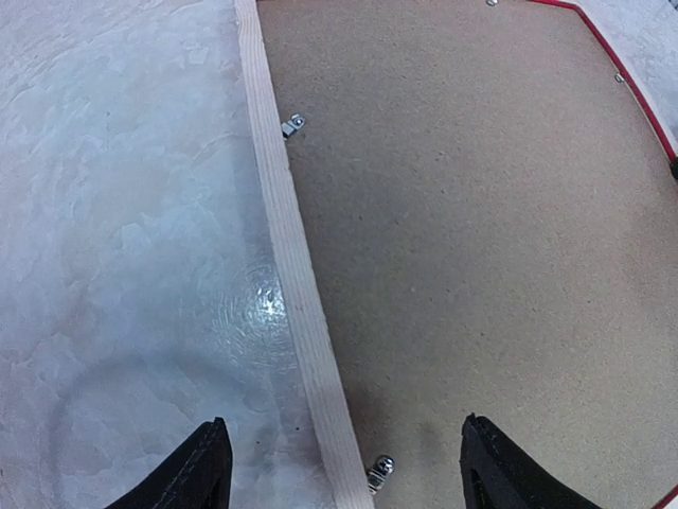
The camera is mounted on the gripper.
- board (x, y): (477,212)
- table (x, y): (128,212)
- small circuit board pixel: Not found
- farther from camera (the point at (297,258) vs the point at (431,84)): The point at (431,84)
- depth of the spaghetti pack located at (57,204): Can't see any spaghetti pack
